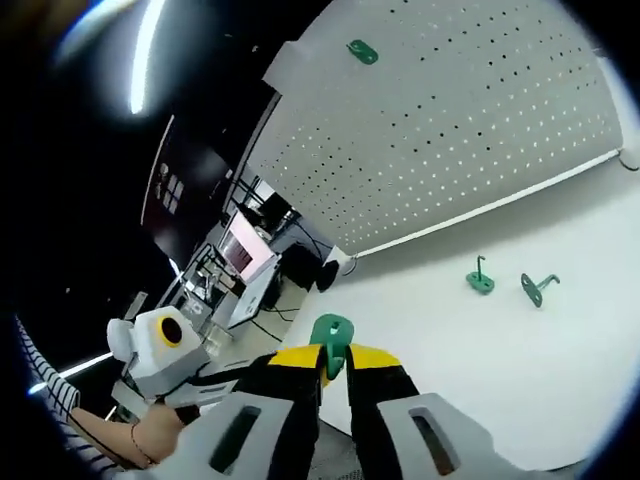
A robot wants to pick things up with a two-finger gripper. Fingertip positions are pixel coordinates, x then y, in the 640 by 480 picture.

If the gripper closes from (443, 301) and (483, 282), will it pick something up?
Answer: No

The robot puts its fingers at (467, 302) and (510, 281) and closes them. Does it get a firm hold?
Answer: No

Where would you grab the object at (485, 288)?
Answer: [[469, 271], [499, 285]]

